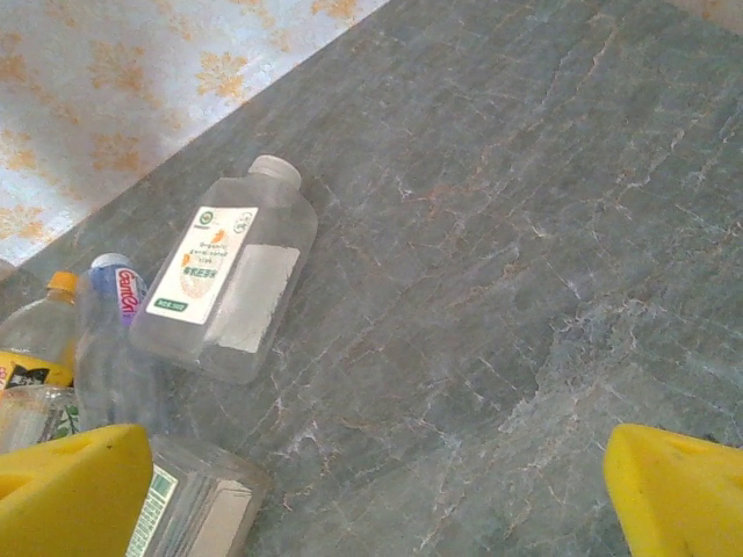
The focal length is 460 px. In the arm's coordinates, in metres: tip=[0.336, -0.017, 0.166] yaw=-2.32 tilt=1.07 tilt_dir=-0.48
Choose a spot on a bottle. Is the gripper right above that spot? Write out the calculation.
Bottle: pixel (217, 298)
Going straight down, the gripper lands at: (520, 505)
Offset right in the picture ≈ -0.154 m
Offset up in the picture ≈ 0.117 m
Picture right, in the arm's axes = (cos(yaw), sin(yaw)) = (cos(-2.32), sin(-2.32)) = (-0.681, -0.732)
Picture up, in the arm's axes = (-sin(yaw), cos(yaw)) = (0.732, -0.681)
Move = offset right · picture right + offset up · picture up = -0.154 · (-0.681, -0.732) + 0.117 · (0.732, -0.681) = (0.191, 0.033) m
New position = tip + move = (0.336, -0.017) + (0.191, 0.033) = (0.527, 0.016) m
Distance to move = √(0.191² + 0.033²) = 0.194 m
Lined up (within 0.02 m)? 0.194 ≥ 0.02, so no
